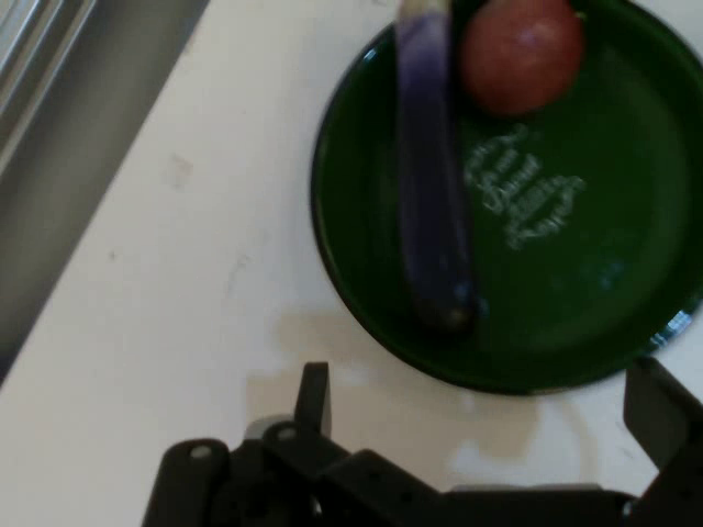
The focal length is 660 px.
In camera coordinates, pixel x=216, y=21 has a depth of 44 centimetres.
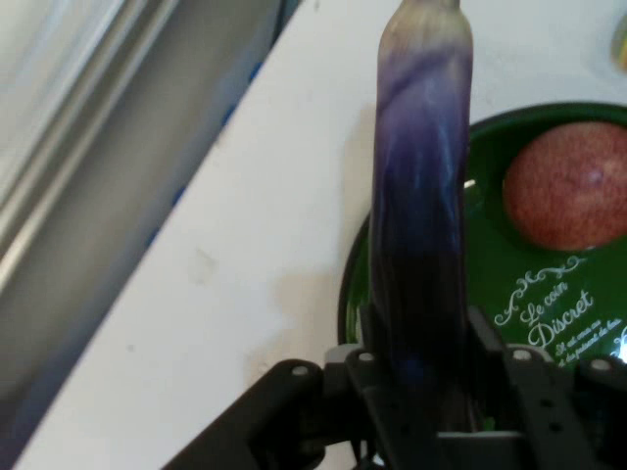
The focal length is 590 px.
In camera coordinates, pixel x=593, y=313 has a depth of 32 centimetres.
